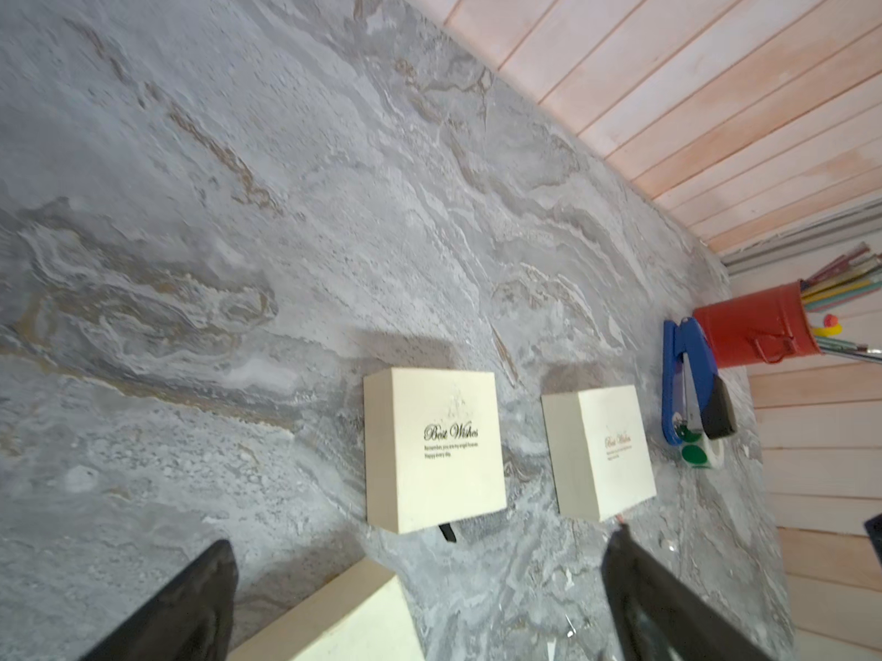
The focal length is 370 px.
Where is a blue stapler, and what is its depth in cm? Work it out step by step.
Position in the image: (696, 402)
Endpoints: (683, 319), (700, 438)
Size in the image = √((700 − 683)² + (438 − 319)²) = 120 px
Actual size ≈ 13.6 cm
Depth = focal length × actual size ÷ size in the image = 370 × 13.6 ÷ 120 = 41.9 cm
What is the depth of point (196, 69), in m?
0.209
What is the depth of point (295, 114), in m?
0.239
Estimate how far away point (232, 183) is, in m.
0.207
